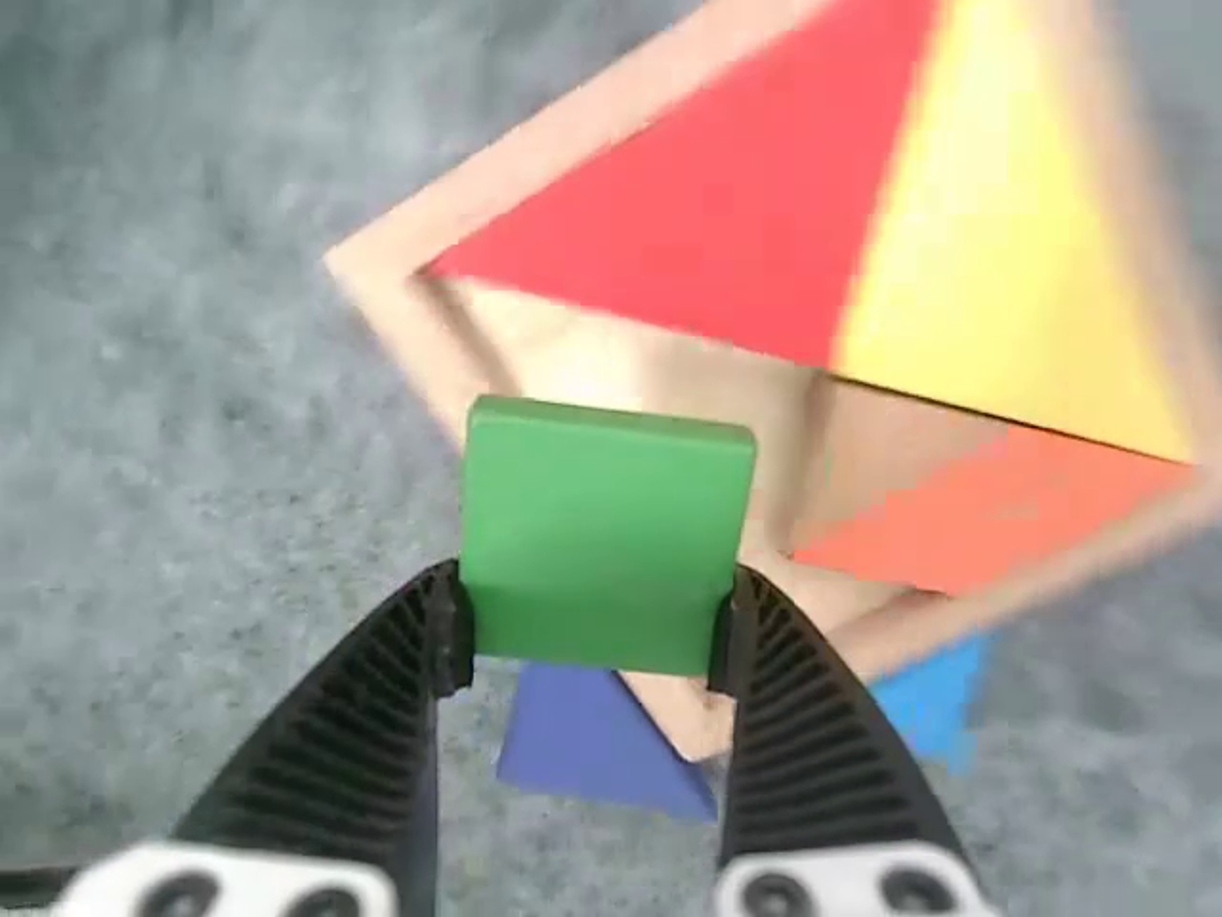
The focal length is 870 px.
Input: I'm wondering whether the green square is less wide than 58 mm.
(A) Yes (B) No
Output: A
